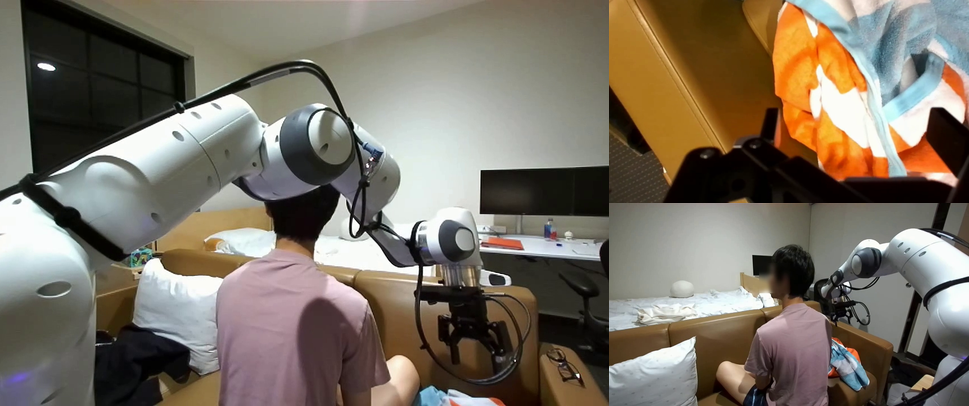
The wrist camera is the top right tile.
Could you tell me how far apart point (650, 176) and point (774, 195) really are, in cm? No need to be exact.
Roughly 142 centimeters.
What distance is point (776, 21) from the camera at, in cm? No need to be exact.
I'd say 51 centimeters.
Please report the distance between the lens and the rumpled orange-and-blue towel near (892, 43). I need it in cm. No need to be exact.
That's 35 centimeters.
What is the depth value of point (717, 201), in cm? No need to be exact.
The camera is 11 centimeters from point (717, 201).
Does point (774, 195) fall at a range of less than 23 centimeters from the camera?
Yes
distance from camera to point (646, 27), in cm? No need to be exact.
The depth is 32 centimeters.
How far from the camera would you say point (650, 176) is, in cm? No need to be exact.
Around 133 centimeters.
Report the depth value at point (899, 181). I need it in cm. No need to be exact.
Somewhere near 10 centimeters.
